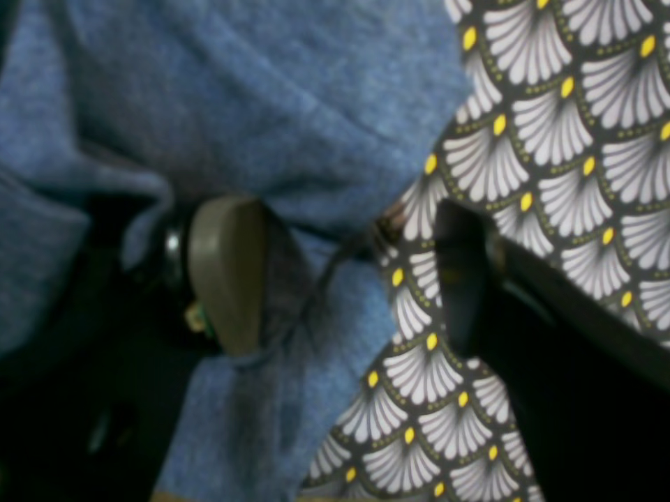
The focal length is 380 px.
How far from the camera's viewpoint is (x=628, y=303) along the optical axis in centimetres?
14.8

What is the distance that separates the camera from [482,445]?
6.03 inches

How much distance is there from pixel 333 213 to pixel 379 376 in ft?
0.23

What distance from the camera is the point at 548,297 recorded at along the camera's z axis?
0.223ft

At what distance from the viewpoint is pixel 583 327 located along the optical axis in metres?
0.06

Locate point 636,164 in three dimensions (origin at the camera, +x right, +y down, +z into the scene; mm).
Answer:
(110, -31, 135)

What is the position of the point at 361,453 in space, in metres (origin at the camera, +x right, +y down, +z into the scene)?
(0.010, 0.077, 0.145)

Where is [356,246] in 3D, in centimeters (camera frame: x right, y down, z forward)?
(0.7, -0.1, 12.5)

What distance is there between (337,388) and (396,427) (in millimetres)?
35

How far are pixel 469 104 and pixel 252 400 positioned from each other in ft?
0.39

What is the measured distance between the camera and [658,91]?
0.13 meters

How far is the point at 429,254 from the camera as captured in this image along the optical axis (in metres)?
0.13

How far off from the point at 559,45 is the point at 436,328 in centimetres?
10.4

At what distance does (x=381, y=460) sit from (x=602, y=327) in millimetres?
113

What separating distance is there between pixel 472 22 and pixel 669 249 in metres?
0.12

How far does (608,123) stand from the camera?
130 mm

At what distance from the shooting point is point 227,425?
12.0cm

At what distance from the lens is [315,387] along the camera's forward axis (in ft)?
0.42
